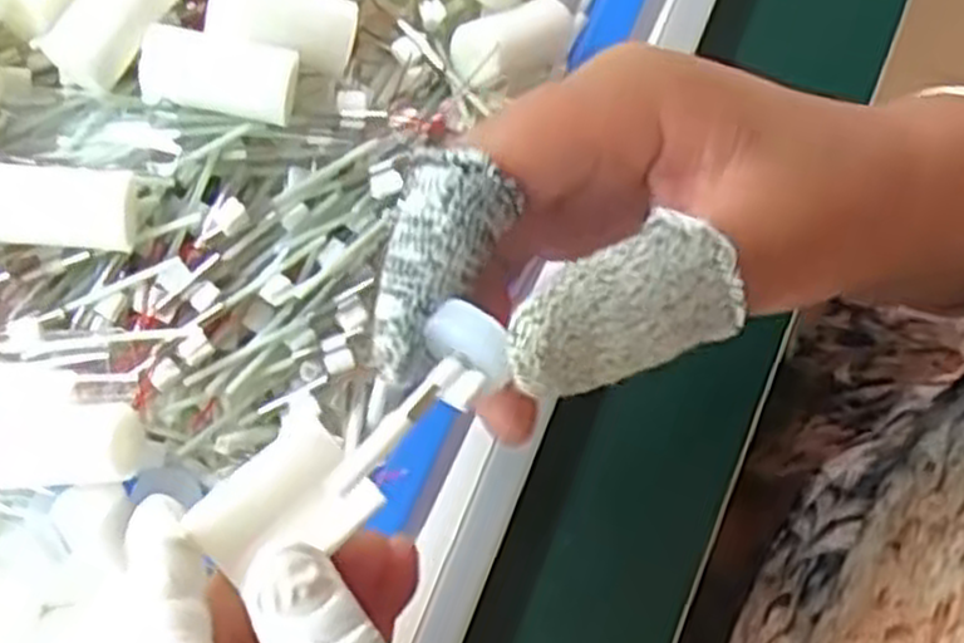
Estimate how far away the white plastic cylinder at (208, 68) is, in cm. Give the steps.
Edge pixels: (138, 59), (296, 88)
Physical size ≈ 4.5 cm
Apparent size = √((296 − 138)² + (88 − 59)²) = 161 px
Focal length ≈ 980 px
Distance = focal length × physical size ÷ apparent size = 980 × 4.5 ÷ 161 = 27.4 cm
